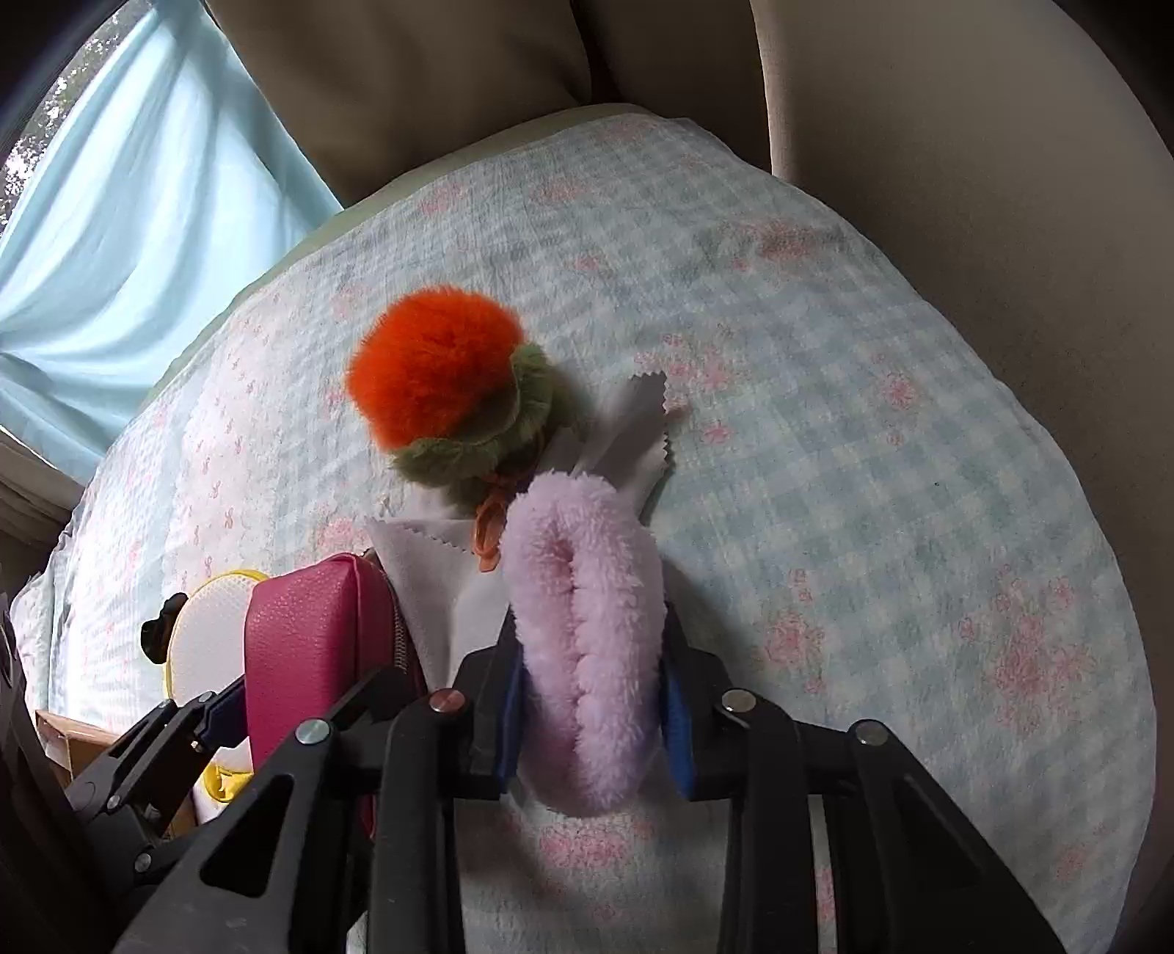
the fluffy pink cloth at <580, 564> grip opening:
30 mm
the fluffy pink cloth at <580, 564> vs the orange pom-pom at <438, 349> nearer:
the fluffy pink cloth
